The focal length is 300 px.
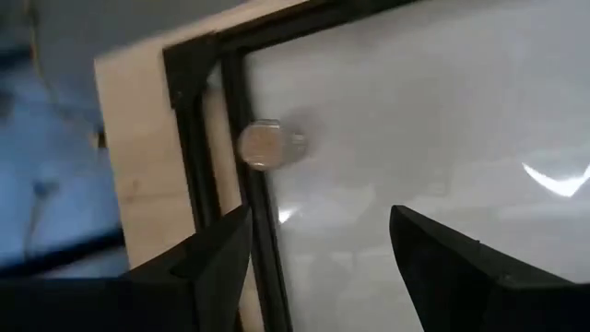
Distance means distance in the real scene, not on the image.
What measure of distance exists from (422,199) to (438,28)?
13.4cm

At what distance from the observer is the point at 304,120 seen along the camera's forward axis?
267 millimetres

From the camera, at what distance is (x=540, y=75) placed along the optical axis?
21.0 centimetres

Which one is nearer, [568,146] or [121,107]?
[568,146]

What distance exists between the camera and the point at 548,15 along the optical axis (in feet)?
0.679

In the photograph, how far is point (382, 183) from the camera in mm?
250

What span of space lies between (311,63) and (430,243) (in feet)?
0.709

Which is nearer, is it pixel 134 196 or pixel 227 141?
pixel 227 141

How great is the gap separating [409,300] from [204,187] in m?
0.212

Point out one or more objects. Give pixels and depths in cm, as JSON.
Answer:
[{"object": "brown-topped jar", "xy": [267, 146], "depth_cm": 23.4}]

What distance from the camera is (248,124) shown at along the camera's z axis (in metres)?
0.278

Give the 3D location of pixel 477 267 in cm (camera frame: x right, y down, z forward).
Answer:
(3.8, 2.1, 6.2)

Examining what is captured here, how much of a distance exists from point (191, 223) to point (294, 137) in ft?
0.482

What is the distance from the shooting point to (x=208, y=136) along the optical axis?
11.70 inches

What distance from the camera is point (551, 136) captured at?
0.211 metres

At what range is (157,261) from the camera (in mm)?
64

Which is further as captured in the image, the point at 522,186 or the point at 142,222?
the point at 142,222

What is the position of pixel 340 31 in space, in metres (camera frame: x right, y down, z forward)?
(0.037, -0.116, 0.252)
